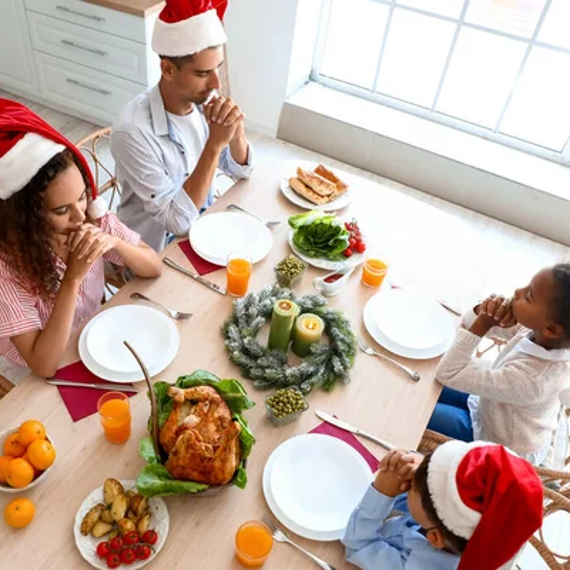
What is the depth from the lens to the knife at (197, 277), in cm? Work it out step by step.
Edge pixels: (162, 259), (225, 293)
Physical size parallel to the image plane ≈ 21.2 cm
Apparent size = √((225 − 162)² + (293 − 259)²) = 72 px
Focal length ≈ 550 px
Distance from the camera = focal length × physical size ÷ apparent size = 550 × 21.2 ÷ 72 = 161.9 cm
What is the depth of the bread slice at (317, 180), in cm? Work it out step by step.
Edge pixels: (297, 170), (336, 194)
Physical size parallel to the image plane ≈ 16.5 cm
Apparent size = √((336 − 297)² + (194 − 170)²) = 46 px
Distance from the camera = focal length × physical size ÷ apparent size = 550 × 16.5 ÷ 46 = 197.3 cm
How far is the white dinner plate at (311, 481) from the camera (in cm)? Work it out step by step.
Edge pixels: (338, 438), (290, 531)
Physical size parallel to the image plane ≈ 22.8 cm
Apparent size = √((338 − 290)² + (531 − 438)²) = 105 px
Distance from the camera = focal length × physical size ÷ apparent size = 550 × 22.8 ÷ 105 = 119.4 cm
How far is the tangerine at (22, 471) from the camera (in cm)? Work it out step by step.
Edge pixels: (20, 457), (20, 488)
Physical size parallel to the image plane ≈ 6.2 cm
Apparent size = 488 − 457 = 31 px
Distance from the camera = focal length × physical size ÷ apparent size = 550 × 6.2 ÷ 31 = 110.0 cm
